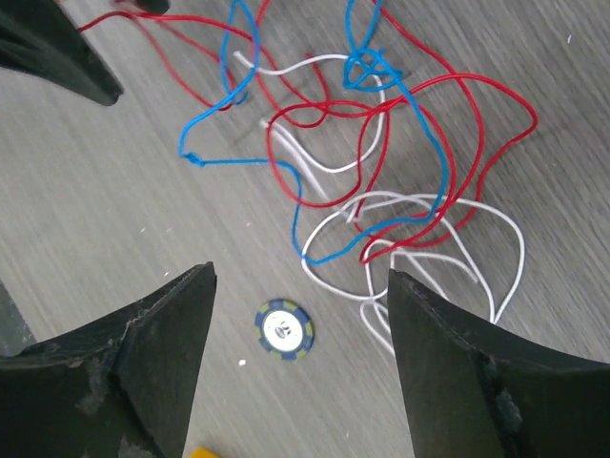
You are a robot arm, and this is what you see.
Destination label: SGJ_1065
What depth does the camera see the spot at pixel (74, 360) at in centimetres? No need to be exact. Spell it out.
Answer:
Seven centimetres.
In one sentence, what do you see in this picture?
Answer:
Loose red, blue and white cords lie tangled on a grey surface near a small round chip, with dark gripper parts at the edges of the view.
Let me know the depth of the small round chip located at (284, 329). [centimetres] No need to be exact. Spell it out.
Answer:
Twenty-six centimetres.
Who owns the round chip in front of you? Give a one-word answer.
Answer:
Unknown
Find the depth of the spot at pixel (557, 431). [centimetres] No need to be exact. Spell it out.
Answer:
Five centimetres.
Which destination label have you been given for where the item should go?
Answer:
The destination label is SGJ_1065.
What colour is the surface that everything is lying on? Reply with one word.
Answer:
Grey
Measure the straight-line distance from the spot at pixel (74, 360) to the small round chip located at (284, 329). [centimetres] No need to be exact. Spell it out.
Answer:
Twenty centimetres.
